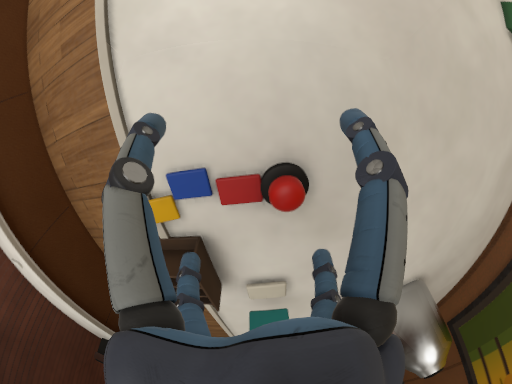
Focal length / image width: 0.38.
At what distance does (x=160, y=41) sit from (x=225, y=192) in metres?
0.25

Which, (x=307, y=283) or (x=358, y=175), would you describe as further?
(x=307, y=283)

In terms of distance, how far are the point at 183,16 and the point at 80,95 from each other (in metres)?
1.53

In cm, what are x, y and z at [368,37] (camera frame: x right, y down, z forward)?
(15.6, -21.5, 17.8)

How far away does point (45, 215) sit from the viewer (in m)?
1.07

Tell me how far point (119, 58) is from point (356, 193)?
44.3 centimetres

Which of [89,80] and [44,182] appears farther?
[44,182]

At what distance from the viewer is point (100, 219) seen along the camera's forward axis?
154.9cm

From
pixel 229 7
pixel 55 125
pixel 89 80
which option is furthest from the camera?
pixel 55 125

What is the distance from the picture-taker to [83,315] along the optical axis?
1178 mm

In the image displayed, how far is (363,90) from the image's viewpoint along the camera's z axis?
22.2 centimetres

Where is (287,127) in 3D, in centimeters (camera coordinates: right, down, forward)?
(4.3, -8.9, 25.6)

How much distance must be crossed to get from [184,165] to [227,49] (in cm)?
17.8

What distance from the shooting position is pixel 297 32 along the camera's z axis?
0.18 m

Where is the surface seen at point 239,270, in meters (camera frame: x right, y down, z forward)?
(-0.038, 0.181, 0.425)

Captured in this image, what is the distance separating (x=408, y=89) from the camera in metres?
0.21

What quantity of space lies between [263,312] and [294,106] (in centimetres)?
46.0

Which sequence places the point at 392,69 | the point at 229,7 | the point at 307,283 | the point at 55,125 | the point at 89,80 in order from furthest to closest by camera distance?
the point at 55,125 > the point at 89,80 > the point at 307,283 > the point at 392,69 > the point at 229,7

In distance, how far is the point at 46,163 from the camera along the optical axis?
1101 millimetres

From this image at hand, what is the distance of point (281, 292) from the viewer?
0.45 m

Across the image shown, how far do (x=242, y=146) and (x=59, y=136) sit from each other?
1953mm

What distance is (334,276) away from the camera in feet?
0.45
